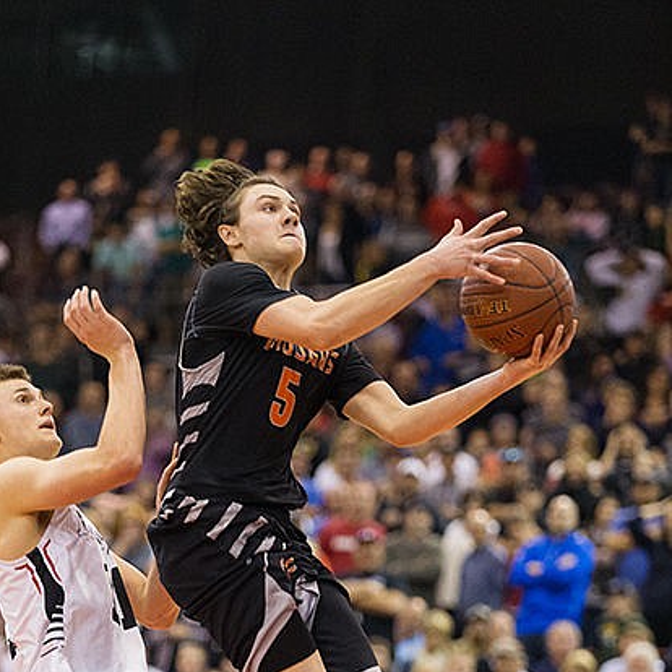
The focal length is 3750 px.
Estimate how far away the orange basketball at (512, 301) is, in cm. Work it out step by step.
Edges: (472, 339), (562, 262)
Real span ≈ 29.9 cm
Span in pixels = √((562 − 472)² + (339 − 262)²) = 118 px
Distance = focal length × real span ÷ span in pixels = 3750 × 29.9 ÷ 118 = 950.2 cm
